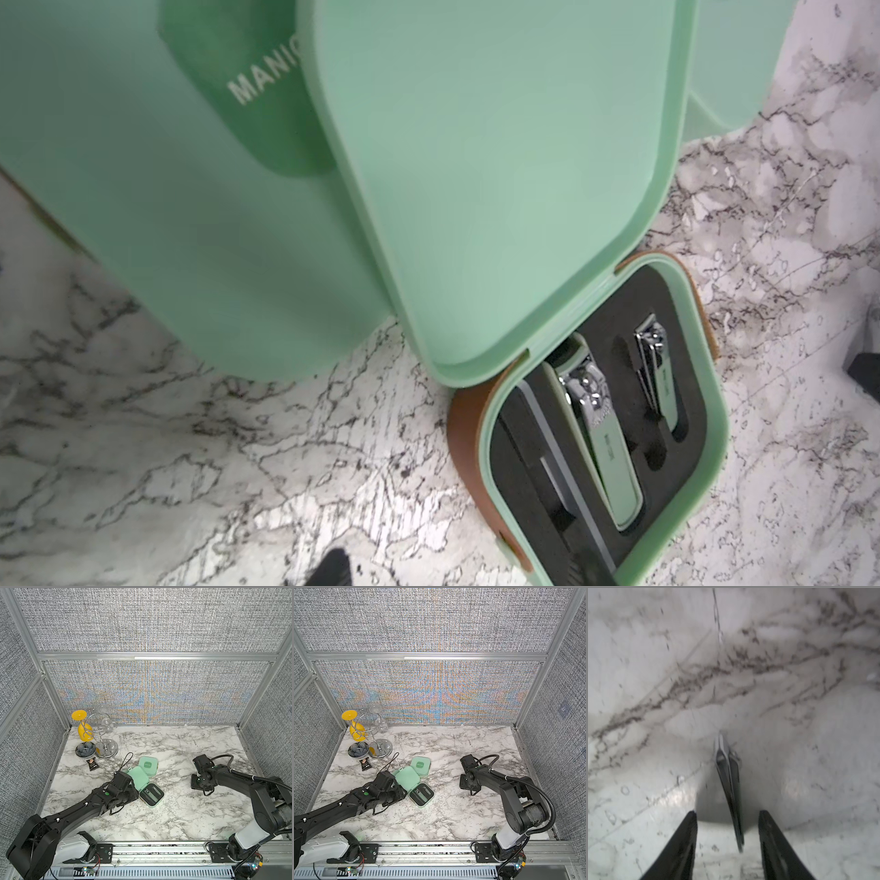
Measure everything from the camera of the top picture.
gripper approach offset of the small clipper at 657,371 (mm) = 84
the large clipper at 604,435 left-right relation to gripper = right
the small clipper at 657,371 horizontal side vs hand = right
